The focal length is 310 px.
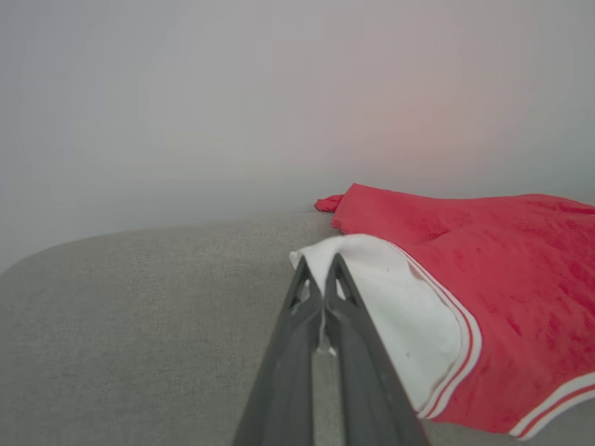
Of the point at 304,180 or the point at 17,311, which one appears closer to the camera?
the point at 17,311

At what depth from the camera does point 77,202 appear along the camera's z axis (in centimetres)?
45.8

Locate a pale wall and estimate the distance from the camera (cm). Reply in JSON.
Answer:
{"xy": [237, 93], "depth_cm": 34.8}

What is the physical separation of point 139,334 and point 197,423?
0.290ft

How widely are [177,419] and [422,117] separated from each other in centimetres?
40.5

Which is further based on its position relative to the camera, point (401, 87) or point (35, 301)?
point (401, 87)

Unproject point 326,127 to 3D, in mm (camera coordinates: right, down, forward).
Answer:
(38, -123, 388)

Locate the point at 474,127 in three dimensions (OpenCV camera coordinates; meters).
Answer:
(0.247, -0.134, 0.402)

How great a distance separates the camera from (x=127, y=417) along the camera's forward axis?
8.64 inches

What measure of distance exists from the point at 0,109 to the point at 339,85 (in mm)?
381

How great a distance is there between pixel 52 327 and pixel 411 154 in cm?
44.5

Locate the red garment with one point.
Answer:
[548,291]

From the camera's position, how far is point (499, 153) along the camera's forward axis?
441 mm

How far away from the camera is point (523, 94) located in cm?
36.6

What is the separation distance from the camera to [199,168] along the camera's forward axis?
0.43 meters

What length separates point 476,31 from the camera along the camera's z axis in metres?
0.31

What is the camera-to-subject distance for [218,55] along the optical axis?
12.41 inches

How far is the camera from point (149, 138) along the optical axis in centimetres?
38.5

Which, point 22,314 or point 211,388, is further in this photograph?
point 22,314
